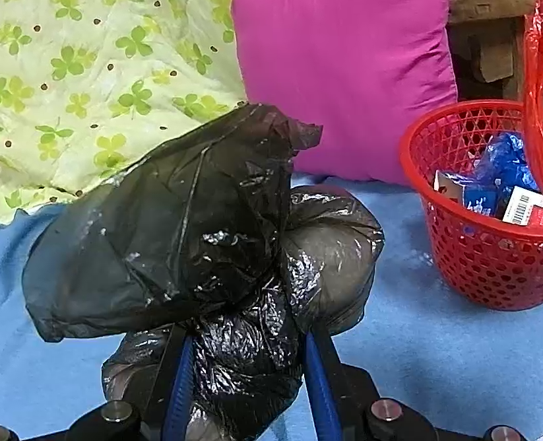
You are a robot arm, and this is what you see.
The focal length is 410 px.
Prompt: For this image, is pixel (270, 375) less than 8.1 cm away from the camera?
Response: No

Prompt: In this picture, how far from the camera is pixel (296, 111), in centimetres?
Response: 57.0 cm

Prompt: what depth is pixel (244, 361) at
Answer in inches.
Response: 4.3 in

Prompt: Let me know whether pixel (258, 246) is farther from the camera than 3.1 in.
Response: Yes

